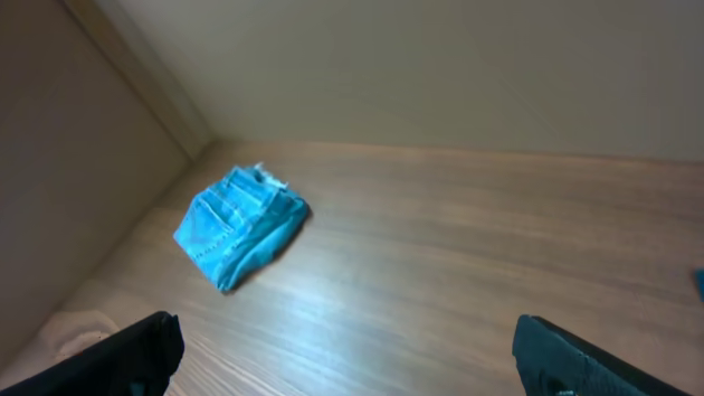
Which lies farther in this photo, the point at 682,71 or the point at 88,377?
the point at 682,71

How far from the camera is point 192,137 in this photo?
103.4 centimetres

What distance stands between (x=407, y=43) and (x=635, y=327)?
1.590ft

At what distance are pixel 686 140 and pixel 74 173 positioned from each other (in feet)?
3.705

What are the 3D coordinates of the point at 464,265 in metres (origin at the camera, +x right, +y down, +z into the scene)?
(0.169, 0.102, 0.549)

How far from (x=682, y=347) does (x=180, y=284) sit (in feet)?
2.562

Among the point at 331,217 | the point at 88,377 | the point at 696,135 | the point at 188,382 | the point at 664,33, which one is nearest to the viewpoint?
the point at 88,377

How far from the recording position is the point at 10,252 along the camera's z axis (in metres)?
0.722

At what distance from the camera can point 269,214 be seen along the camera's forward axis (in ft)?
2.294

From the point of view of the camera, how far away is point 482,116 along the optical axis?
62.2 cm

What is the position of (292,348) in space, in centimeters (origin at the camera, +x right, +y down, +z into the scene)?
(-9.2, 23.0, 55.3)

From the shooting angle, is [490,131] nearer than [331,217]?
Yes

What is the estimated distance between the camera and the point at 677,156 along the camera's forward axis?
534 mm

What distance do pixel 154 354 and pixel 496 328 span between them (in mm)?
476

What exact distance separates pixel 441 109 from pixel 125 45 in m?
0.751

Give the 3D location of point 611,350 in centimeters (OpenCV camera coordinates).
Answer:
(30.0, 17.6, 41.9)

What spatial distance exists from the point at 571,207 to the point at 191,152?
0.941 metres

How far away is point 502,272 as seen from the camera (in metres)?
0.524

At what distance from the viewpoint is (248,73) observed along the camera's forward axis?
78.3 cm

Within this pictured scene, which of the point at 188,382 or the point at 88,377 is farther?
the point at 188,382

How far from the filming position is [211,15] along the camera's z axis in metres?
0.688

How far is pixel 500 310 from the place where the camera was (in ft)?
1.604

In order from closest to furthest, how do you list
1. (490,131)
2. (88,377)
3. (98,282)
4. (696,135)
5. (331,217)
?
(88,377) < (696,135) < (490,131) < (331,217) < (98,282)
